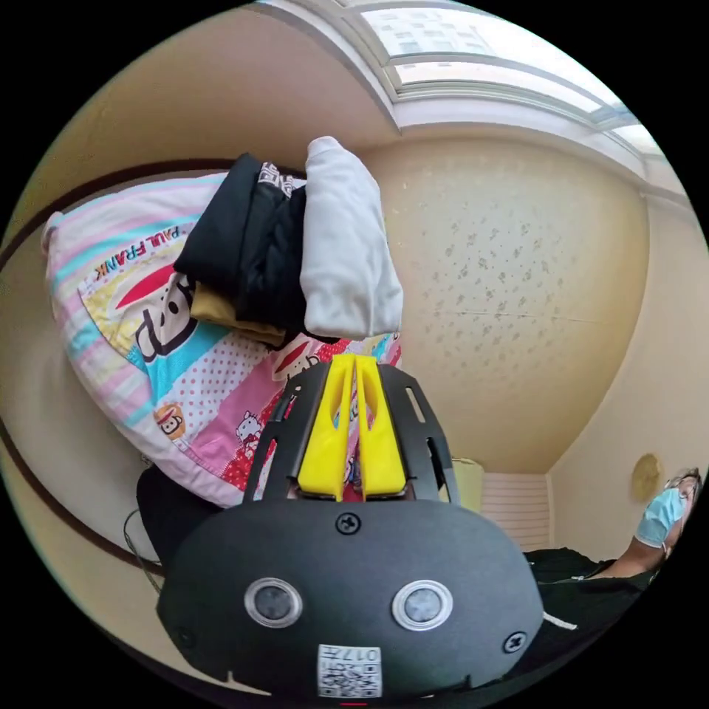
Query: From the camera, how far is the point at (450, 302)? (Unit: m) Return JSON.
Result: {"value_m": 1.50}
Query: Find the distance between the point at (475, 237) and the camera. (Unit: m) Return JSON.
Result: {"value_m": 1.15}
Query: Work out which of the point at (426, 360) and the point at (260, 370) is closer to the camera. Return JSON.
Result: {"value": "point at (260, 370)"}
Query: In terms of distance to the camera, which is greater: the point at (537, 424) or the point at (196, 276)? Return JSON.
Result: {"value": "point at (537, 424)"}
